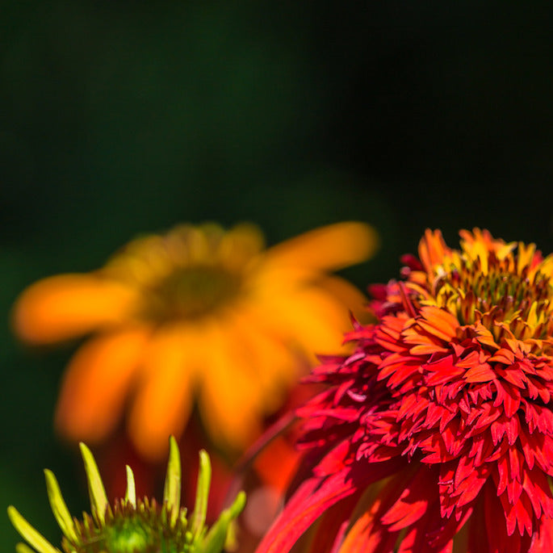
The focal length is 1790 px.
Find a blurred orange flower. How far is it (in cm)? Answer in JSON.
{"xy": [195, 329], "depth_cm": 40.7}
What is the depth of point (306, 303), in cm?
41.4
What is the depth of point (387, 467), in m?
0.26
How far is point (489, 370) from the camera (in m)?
0.25
